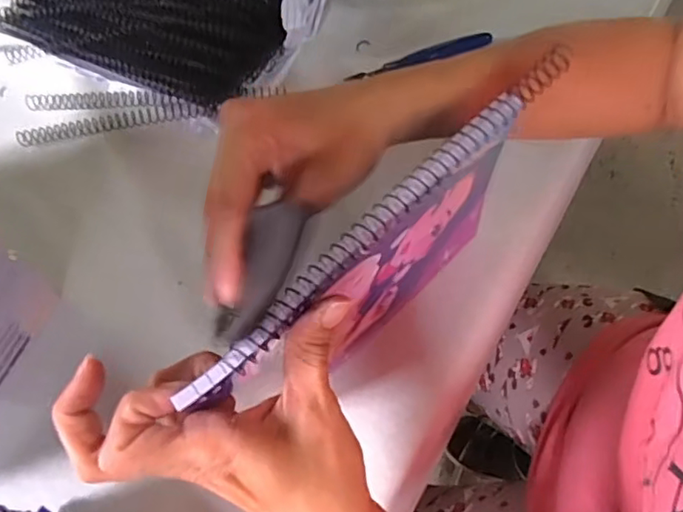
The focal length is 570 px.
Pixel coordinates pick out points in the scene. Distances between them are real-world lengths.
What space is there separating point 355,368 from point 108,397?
0.515 feet

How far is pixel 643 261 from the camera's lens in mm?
1203

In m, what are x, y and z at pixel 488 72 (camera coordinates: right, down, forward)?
(0.075, -0.094, 0.290)

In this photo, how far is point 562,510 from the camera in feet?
1.285

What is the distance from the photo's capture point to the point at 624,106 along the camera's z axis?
0.327 m

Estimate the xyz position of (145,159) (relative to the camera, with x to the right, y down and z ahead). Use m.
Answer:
(-0.147, -0.073, 0.442)

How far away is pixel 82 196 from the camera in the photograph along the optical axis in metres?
0.438

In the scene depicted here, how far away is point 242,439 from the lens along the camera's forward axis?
0.725ft

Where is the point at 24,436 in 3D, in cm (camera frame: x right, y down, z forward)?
(-19.5, 11.2, 36.7)

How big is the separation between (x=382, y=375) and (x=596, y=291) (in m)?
0.297

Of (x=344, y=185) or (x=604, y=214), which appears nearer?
(x=344, y=185)

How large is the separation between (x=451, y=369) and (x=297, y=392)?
0.149 meters

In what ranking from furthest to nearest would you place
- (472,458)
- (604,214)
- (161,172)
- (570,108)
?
(604,214), (472,458), (161,172), (570,108)

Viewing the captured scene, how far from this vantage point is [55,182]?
0.446 m

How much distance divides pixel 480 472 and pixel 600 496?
21.53 inches

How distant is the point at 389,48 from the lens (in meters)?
0.478

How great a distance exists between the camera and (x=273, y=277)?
218 mm

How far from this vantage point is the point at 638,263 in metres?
1.202

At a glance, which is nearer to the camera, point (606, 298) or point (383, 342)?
point (383, 342)

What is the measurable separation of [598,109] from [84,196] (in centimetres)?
36.1

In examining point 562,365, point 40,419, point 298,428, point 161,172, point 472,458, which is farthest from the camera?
point 472,458

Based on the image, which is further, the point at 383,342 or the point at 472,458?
the point at 472,458

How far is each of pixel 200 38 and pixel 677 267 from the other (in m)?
1.123
